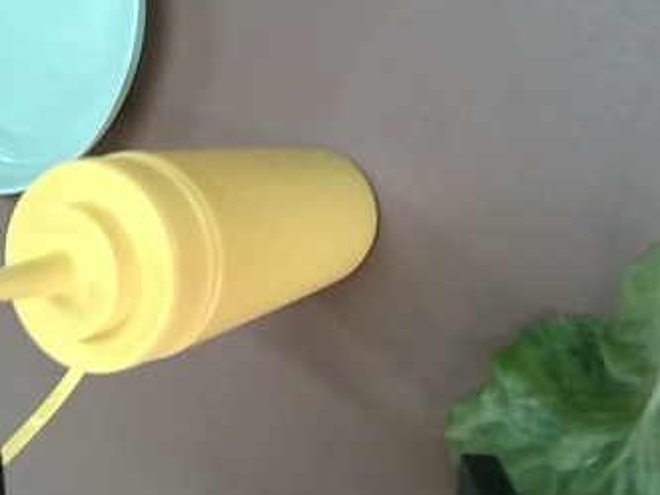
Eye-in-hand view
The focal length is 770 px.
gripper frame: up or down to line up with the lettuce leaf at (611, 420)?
In the end effector's frame, pointing straight at the lettuce leaf at (611, 420) requires the gripper to move down.
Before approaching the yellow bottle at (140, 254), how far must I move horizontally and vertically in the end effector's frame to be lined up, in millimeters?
Move the gripper 29 mm left and 37 mm up.
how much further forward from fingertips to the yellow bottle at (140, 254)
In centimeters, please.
It's 4.9 cm.
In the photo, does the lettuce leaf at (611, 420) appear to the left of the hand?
No
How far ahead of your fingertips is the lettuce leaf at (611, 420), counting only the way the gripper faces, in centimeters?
12.8 cm or so.
